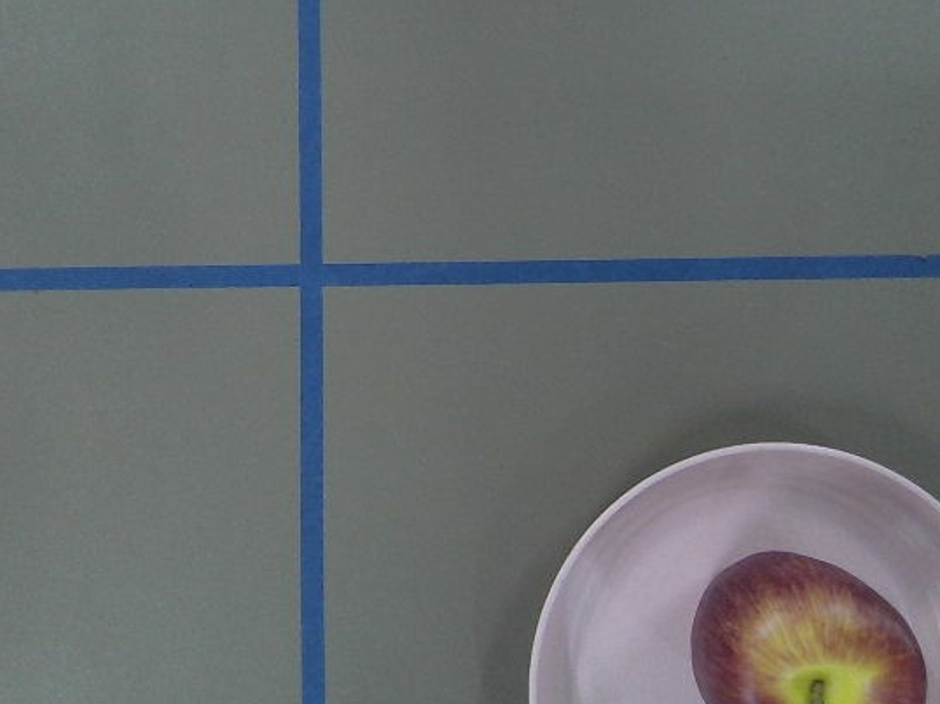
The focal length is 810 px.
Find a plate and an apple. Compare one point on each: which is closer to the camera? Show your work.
Plate: pixel (608, 668), depth ≈ 34.7 cm
Apple: pixel (804, 655), depth ≈ 27.9 cm
Depths: 27.9 < 34.7
Answer: apple
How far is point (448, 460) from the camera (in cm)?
35.8
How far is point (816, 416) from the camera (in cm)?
35.5
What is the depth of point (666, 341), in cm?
35.8
